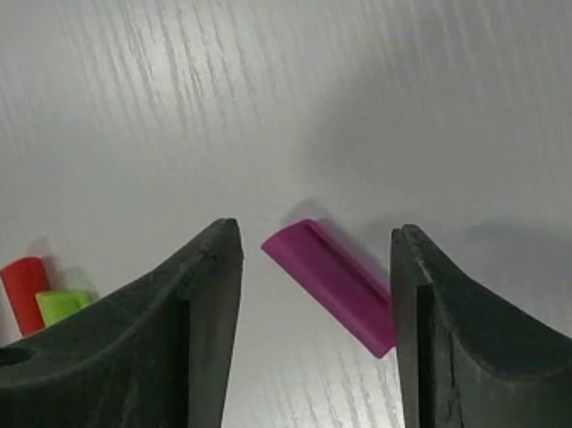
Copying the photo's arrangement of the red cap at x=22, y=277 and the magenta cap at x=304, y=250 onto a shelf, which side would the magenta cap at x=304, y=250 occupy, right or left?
right
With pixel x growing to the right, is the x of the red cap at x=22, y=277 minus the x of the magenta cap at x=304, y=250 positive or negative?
negative
